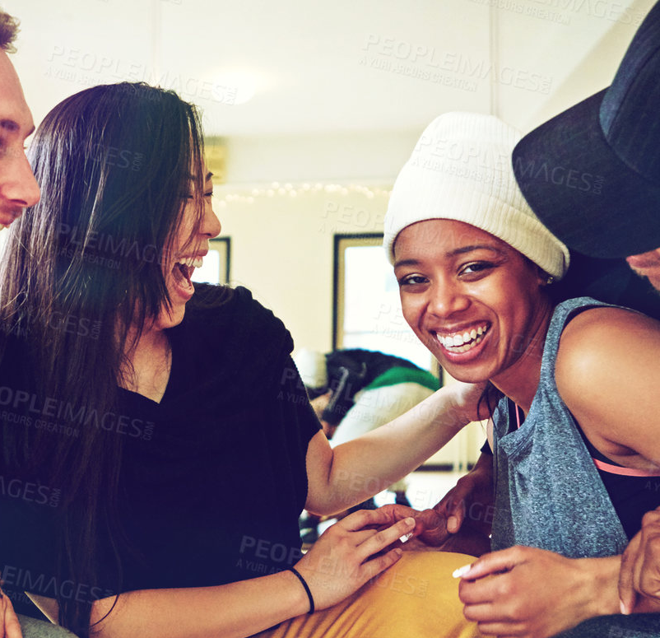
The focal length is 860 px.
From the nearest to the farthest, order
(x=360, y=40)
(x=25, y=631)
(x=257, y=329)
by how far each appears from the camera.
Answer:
(x=25, y=631), (x=257, y=329), (x=360, y=40)

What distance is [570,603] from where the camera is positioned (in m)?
1.09

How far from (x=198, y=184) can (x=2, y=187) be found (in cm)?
28

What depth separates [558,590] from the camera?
110 centimetres

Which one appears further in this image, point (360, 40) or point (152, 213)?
point (360, 40)

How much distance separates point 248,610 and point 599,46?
44.9 inches

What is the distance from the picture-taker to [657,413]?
1.00 metres

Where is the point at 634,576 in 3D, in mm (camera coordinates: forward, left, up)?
(1041, -363, -309)

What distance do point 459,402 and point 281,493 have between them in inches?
12.3

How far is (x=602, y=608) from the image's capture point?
108cm

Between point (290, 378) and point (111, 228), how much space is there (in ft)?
1.21

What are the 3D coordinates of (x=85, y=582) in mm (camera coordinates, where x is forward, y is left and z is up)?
(1169, 337, -363)

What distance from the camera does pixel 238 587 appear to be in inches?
48.6

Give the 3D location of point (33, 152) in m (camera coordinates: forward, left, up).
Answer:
(1.23, 0.43, 0.24)

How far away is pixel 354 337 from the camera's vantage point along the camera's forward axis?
1460 mm

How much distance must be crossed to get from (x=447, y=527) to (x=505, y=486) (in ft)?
0.45

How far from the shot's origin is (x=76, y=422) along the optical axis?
1.18 metres

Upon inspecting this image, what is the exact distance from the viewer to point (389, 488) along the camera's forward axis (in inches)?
56.1

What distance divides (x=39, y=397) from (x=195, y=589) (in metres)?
0.35

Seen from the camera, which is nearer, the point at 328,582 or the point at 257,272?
the point at 328,582

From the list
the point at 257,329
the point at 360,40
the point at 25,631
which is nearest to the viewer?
the point at 25,631

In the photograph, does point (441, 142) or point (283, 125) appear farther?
point (283, 125)

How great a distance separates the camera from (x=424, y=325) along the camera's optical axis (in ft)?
3.96
